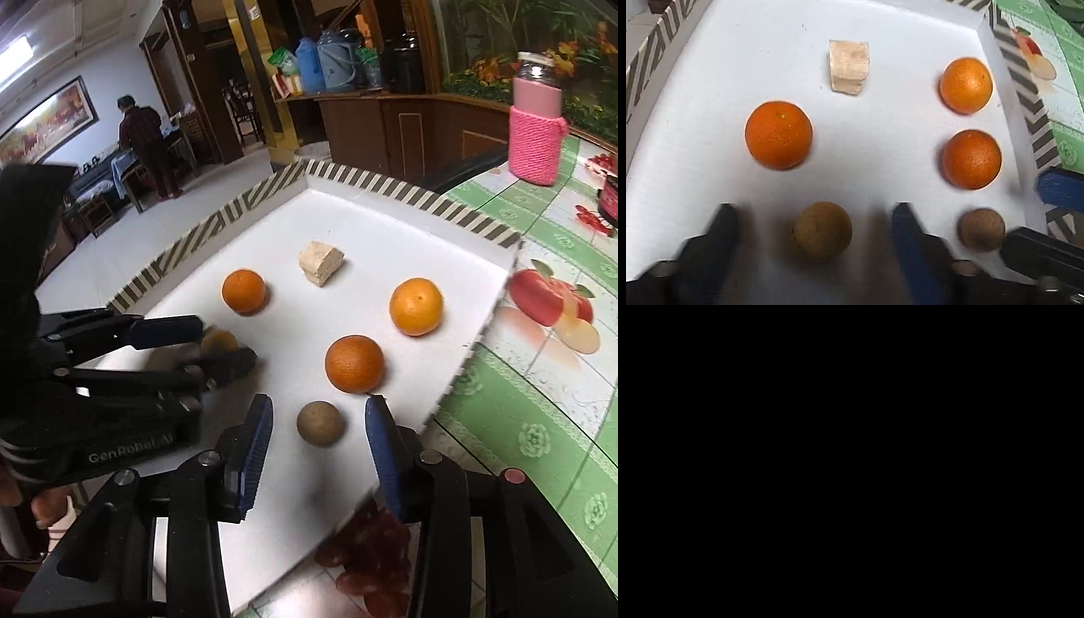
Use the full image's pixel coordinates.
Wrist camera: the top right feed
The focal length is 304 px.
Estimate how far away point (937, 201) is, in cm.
14.1
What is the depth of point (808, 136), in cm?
13.5
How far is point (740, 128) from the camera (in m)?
0.151
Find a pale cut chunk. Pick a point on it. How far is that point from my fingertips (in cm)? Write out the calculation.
Where the fingertips would meet: pixel (813, 209), depth ≈ 13.1 cm
Pale cut chunk: pixel (849, 66), depth ≈ 15.3 cm
Forward = object depth - fingertip depth = 15.3 - 13.1 = 2.2 cm
Right of the fingertips ≈ 1.8 cm
Down from the fingertips ≈ -6.7 cm
Straight-line distance = √(forward² + right² + down²) = √(2.2² + 1.8² + (-6.7)²) = 7.3 cm
